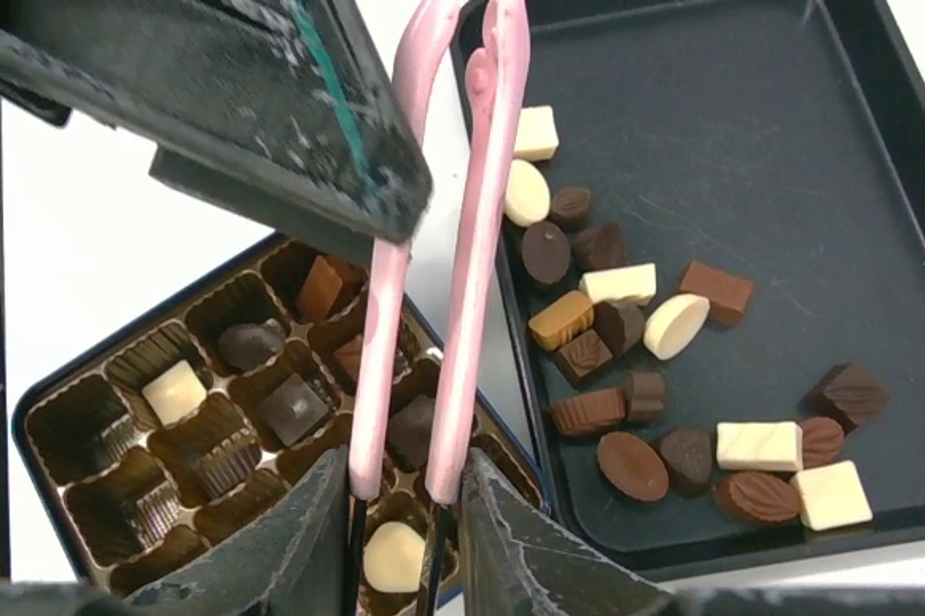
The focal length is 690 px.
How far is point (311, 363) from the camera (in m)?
0.331
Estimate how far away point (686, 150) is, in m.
0.385
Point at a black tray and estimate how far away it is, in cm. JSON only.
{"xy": [753, 139], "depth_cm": 38.5}
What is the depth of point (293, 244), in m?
0.333
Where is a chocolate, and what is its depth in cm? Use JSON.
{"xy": [631, 465], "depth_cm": 31.9}
